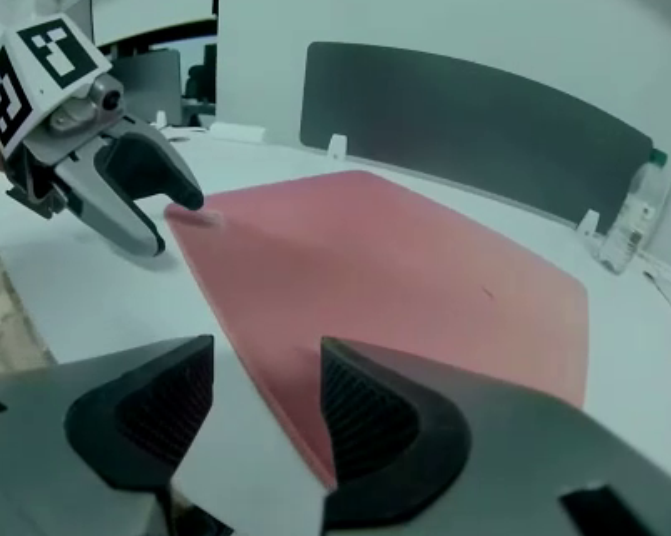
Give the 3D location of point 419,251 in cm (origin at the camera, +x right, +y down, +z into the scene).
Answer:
(9.9, -1.8, 30.3)

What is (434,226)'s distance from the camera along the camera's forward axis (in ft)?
1.20

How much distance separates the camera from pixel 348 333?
19.3 cm

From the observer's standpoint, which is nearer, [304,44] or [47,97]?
[47,97]

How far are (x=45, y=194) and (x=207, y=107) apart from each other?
1.76 m

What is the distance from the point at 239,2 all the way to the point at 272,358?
110.2 centimetres

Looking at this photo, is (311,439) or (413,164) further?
(413,164)

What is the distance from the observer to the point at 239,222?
273 millimetres

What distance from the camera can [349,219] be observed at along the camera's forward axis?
1.081 ft

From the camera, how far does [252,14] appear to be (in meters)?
0.57

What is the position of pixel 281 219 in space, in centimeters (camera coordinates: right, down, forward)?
(-6.5, -5.8, 29.8)

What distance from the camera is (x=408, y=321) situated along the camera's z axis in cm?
21.5

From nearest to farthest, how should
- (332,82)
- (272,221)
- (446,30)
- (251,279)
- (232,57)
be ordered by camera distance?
1. (251,279)
2. (272,221)
3. (332,82)
4. (446,30)
5. (232,57)

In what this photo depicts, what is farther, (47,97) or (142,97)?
(142,97)

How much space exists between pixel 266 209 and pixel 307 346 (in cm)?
19.8

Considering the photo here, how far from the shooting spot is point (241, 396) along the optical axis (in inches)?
5.47

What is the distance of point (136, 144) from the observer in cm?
15.4

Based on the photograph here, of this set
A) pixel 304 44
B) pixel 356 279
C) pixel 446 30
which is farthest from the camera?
pixel 304 44

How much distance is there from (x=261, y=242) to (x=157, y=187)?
11.9 centimetres

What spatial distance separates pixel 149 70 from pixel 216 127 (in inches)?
14.15

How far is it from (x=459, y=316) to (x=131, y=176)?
32.9cm

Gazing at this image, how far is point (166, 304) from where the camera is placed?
169 millimetres

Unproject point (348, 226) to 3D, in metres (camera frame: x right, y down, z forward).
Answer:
(0.016, -0.051, 0.316)
